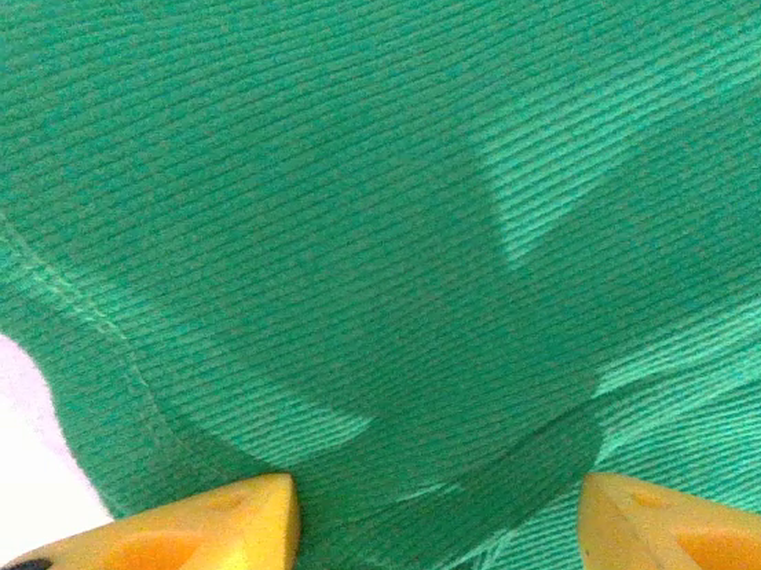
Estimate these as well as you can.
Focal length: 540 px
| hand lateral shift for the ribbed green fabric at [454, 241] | Right 0.3 centimetres |
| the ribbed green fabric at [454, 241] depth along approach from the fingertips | 1.0 centimetres |
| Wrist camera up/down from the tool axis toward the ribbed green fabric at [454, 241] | Up |
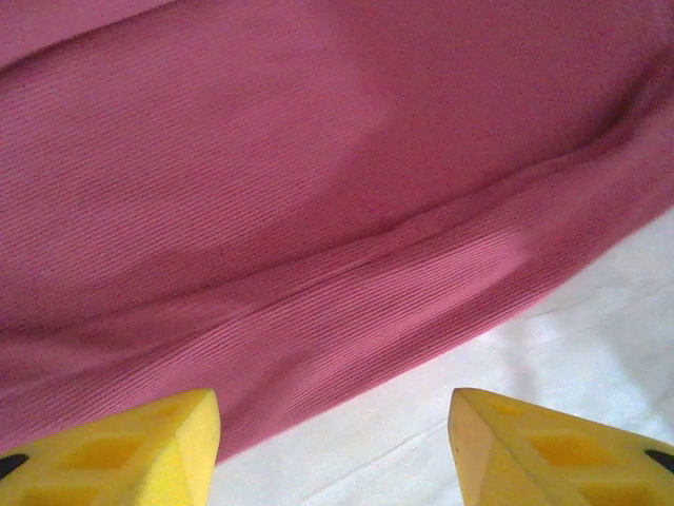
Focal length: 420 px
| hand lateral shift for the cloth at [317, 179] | Left 0.6 centimetres |
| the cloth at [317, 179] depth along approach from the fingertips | 8.6 centimetres |
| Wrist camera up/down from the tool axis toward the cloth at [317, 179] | Up |
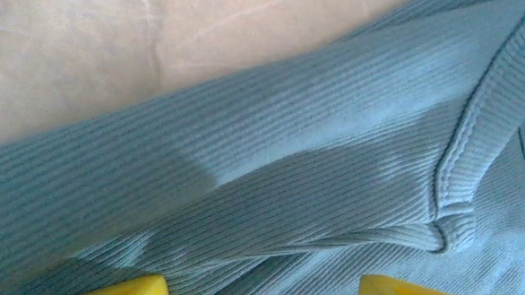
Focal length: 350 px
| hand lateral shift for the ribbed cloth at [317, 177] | Right 1.6 centimetres |
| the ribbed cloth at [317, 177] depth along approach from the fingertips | 2.1 centimetres |
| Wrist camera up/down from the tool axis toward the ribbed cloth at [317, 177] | Up |
